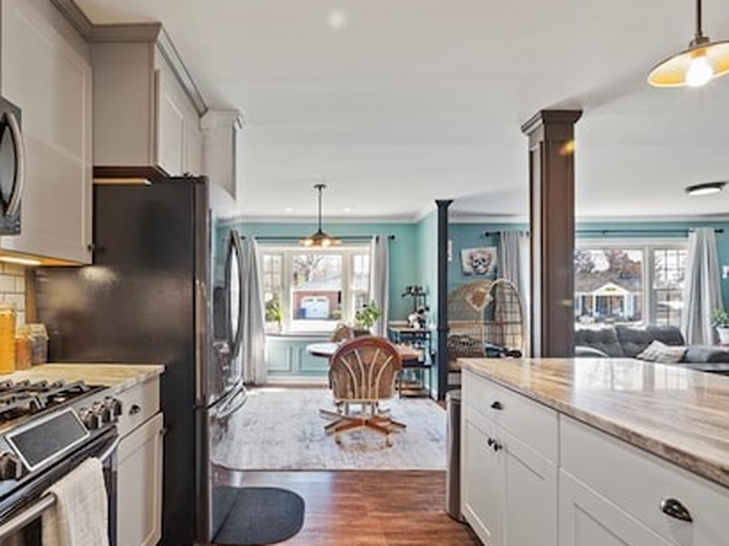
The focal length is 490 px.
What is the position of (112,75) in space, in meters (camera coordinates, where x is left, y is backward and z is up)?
(1.13, -2.11, 0.88)

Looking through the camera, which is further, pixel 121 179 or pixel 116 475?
pixel 121 179

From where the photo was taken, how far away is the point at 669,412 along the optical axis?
1.45 meters

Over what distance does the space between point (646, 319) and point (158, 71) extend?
25.7 feet

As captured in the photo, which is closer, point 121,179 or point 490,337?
point 121,179

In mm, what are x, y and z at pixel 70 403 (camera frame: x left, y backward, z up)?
(844, -1297, -373)

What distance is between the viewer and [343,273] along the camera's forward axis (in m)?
7.40

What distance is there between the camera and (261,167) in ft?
14.3

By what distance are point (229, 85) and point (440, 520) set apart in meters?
2.59

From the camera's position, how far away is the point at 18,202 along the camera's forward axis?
4.63 ft

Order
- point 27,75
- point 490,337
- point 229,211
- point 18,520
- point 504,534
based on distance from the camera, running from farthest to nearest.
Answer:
point 490,337, point 229,211, point 504,534, point 27,75, point 18,520

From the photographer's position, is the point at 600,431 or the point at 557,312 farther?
the point at 557,312

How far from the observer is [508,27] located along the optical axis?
7.18ft

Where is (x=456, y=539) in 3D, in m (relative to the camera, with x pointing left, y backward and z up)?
(-0.44, -2.44, -1.33)

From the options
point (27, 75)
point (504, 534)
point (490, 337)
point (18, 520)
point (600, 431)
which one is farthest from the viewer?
point (490, 337)

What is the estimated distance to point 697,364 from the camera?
18.4ft

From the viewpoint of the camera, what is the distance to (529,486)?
5.81 ft

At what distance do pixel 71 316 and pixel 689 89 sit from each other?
339 cm

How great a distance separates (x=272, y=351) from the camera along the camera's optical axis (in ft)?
23.1

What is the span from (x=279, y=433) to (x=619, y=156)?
12.3 feet

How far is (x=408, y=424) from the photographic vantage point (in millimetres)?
4811

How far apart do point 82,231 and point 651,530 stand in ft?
7.08

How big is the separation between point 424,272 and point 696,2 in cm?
503
